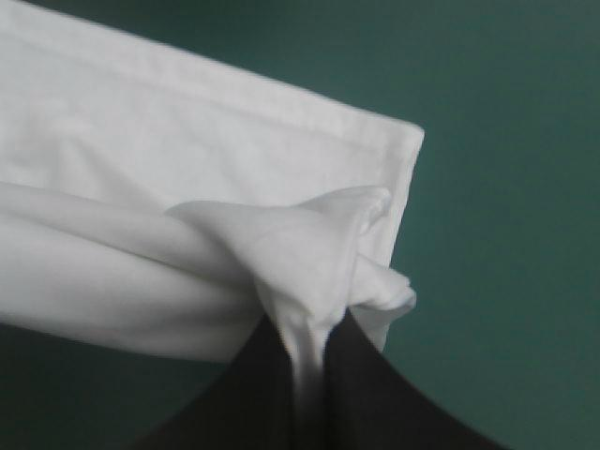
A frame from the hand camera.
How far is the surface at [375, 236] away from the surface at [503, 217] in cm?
8.4cm
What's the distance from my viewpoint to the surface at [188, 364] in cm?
25.3cm
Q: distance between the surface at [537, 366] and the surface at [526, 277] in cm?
5.1cm
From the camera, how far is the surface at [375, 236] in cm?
27.7cm
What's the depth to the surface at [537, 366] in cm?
27.5cm
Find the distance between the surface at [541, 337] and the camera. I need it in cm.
27.8cm
